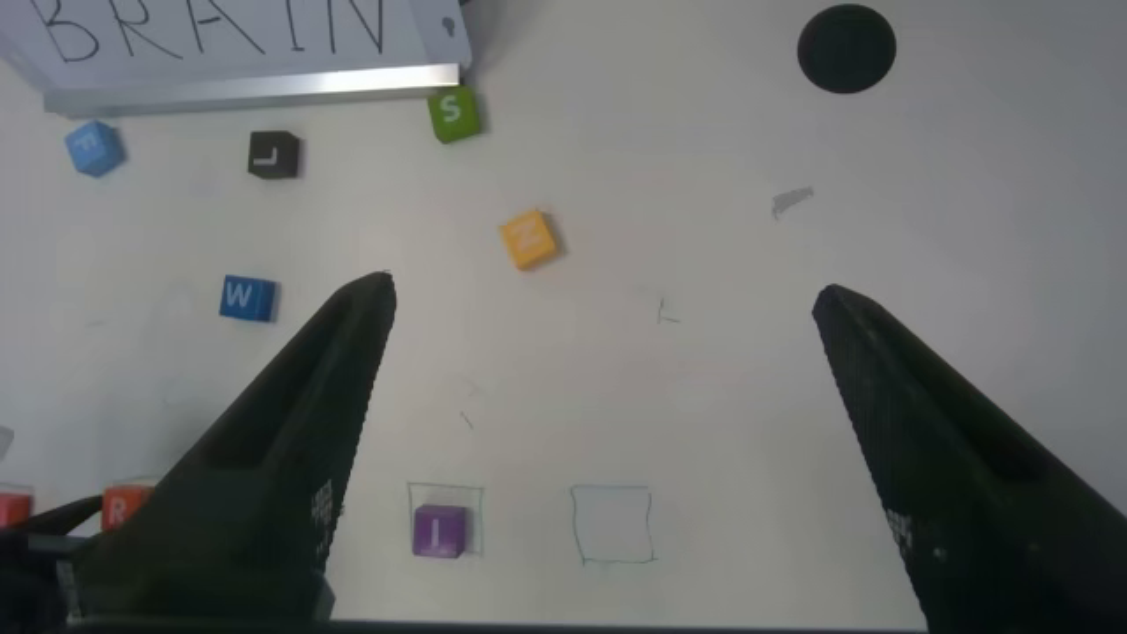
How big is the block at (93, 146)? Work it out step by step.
True size ≈ 3.7 cm
Opposite edges: (83, 125), (106, 172)
Size in the image = √((106 − 83)² + (172 − 125)²) = 52 px
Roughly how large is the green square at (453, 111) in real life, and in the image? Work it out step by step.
True size ≈ 3.2 cm
Opposite edges: (449, 90), (459, 139)
Size in the image = √((459 − 449)² + (139 − 90)²) = 50 px
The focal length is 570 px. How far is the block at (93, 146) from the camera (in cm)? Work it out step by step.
Distance = focal length × true size ÷ size in the image = 570 × 3.7 ÷ 52 = 40.6 cm
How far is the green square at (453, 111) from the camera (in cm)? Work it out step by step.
Distance = focal length × true size ÷ size in the image = 570 × 3.2 ÷ 50 = 36.5 cm
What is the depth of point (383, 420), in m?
0.390
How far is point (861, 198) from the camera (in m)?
0.354
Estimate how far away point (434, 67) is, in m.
0.384
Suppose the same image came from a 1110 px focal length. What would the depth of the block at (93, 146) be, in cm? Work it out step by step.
Distance = focal length × true size ÷ size in the image = 1110 × 3.7 ÷ 52 = 79.0 cm
